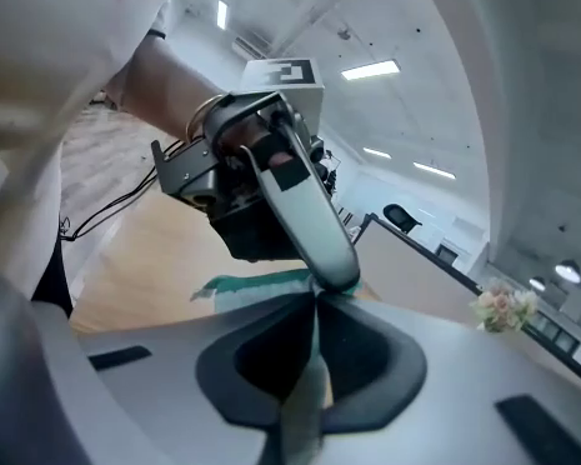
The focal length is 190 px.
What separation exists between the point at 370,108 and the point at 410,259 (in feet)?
16.413

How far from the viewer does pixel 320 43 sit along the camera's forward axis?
105.62 inches

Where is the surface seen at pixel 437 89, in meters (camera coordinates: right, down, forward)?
(2.571, -2.450, 2.091)

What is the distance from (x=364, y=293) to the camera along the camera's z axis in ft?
2.130

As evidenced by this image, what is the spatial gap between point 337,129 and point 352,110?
913 millimetres

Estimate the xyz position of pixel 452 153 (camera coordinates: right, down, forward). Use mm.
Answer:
(4059, -1860, 3395)

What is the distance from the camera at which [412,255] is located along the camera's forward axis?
0.619 meters

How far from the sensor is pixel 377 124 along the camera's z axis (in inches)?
175.46

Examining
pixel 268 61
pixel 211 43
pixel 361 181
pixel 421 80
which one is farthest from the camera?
pixel 361 181

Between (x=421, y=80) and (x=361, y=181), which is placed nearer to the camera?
(x=421, y=80)

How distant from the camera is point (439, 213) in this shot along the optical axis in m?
4.180

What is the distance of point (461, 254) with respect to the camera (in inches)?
141.30

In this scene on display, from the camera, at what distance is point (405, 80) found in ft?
7.902

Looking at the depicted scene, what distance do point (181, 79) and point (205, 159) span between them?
0.093 metres

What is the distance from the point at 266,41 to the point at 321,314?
5.732 meters

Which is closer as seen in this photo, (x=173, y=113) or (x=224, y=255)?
(x=173, y=113)

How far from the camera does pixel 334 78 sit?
363.8 centimetres
